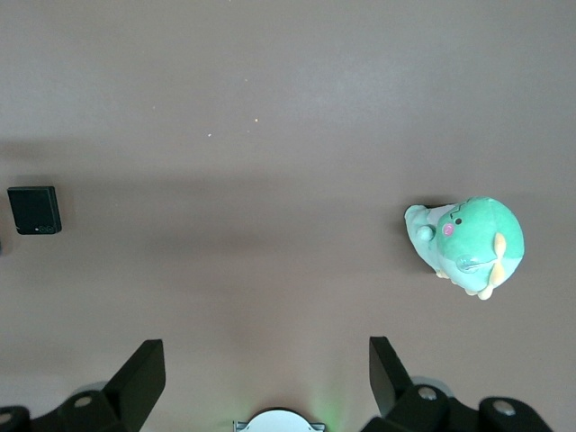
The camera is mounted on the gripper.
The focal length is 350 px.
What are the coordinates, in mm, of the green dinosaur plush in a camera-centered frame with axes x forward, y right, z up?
(429, 220, -34)

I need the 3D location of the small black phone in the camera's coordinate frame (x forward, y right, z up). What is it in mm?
(589, -436, 14)

